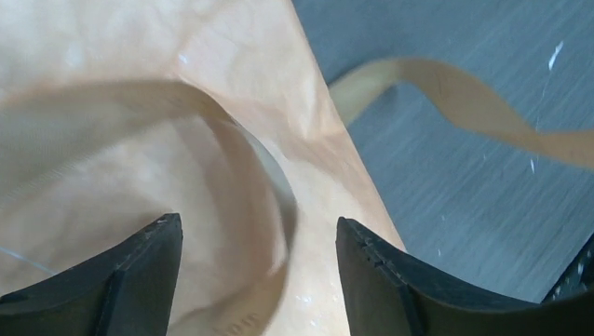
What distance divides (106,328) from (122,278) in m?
0.012

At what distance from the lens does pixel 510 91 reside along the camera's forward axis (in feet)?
1.000

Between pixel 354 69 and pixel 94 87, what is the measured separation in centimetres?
15.4

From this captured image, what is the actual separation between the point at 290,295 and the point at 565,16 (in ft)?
1.040

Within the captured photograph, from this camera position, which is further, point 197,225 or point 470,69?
point 470,69

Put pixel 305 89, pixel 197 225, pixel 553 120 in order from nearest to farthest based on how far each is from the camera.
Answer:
pixel 197 225
pixel 305 89
pixel 553 120

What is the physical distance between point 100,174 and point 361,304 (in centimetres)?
9.3

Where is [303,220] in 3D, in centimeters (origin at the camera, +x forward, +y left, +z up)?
(17.4, -0.3, -2.3)

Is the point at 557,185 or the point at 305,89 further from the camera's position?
the point at 557,185

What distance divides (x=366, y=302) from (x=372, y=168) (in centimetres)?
14.6

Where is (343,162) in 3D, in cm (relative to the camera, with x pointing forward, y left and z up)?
(19.5, -2.1, 0.3)

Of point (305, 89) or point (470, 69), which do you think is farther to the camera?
point (470, 69)

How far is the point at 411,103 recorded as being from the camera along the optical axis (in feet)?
0.855

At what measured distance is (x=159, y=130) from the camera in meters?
0.141

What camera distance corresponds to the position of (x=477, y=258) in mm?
295

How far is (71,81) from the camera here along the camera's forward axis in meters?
0.119

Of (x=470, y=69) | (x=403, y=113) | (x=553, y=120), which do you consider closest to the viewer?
(x=403, y=113)

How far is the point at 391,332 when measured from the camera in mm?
88

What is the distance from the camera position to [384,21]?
24.8 cm

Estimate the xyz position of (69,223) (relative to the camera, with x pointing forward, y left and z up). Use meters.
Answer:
(0.126, 0.075, -0.018)

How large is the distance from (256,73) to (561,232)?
0.309m

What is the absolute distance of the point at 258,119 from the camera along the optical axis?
15.9 centimetres

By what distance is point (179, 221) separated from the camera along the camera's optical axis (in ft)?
0.471
